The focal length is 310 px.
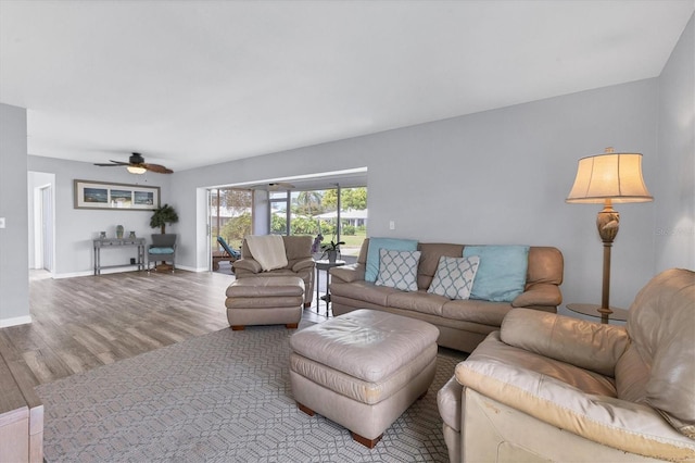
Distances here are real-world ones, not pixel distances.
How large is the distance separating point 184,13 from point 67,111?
9.46ft

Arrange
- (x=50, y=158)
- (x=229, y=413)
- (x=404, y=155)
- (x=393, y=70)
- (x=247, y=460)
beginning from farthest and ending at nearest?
1. (x=50, y=158)
2. (x=404, y=155)
3. (x=393, y=70)
4. (x=229, y=413)
5. (x=247, y=460)

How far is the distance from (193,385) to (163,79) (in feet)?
8.58

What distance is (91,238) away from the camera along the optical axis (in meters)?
6.94

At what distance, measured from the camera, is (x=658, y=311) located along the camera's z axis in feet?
4.56

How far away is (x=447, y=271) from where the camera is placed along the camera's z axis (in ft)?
10.8

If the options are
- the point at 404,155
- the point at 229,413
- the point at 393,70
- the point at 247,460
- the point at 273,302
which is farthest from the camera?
the point at 404,155

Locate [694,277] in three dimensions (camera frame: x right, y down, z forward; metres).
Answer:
(1.49, 0.20, 1.34)

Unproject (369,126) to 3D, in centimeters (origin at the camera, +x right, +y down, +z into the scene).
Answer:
(30, -139, 415)

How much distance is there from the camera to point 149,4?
1848 mm

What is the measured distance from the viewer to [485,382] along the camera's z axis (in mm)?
1189

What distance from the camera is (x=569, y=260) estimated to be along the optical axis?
3.12 meters

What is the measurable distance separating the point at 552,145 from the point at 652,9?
1.40m

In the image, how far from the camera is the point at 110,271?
23.8 feet

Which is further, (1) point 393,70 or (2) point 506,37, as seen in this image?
(1) point 393,70

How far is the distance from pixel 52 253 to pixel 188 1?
741 centimetres

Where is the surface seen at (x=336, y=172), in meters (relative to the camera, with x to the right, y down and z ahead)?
(-0.18, -0.94, 4.97)

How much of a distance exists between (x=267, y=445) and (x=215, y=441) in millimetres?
302

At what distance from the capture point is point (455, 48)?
227cm

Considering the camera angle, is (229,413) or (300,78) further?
(300,78)

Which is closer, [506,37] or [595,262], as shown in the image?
[506,37]

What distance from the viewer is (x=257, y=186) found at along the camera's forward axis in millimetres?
8344

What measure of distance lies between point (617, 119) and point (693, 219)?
54.2 inches
